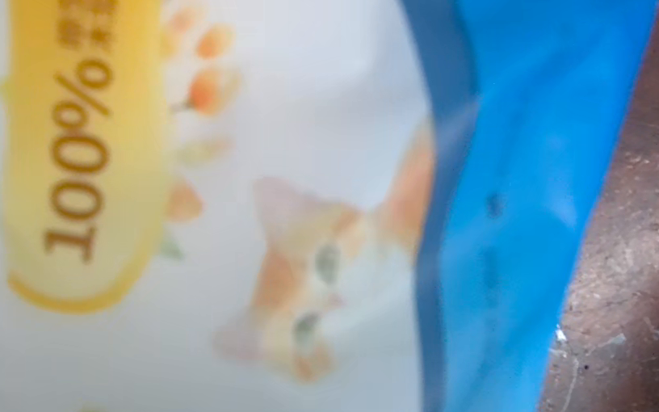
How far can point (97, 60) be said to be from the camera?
0.144 ft

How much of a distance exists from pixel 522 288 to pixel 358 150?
22mm

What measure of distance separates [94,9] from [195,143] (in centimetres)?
1.3

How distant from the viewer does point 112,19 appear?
0.142 feet

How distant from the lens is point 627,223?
0.160m

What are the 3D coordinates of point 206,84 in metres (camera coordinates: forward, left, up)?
(0.045, 0.011, 0.010)

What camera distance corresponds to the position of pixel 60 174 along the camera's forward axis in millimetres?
45

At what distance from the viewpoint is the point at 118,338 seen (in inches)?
1.93

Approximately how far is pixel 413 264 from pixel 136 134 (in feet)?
0.090

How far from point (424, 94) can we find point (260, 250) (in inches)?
0.75

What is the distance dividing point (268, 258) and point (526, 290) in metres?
0.026

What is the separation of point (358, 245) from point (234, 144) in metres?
0.014

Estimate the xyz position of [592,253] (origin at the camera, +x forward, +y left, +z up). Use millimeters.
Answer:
(160, -70, -12)

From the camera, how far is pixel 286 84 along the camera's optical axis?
46 mm

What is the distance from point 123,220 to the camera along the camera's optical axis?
4.7 cm

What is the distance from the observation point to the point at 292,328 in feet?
0.166

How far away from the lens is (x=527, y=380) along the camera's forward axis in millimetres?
60

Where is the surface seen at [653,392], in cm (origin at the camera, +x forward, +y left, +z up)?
(17.4, -9.2, -5.0)
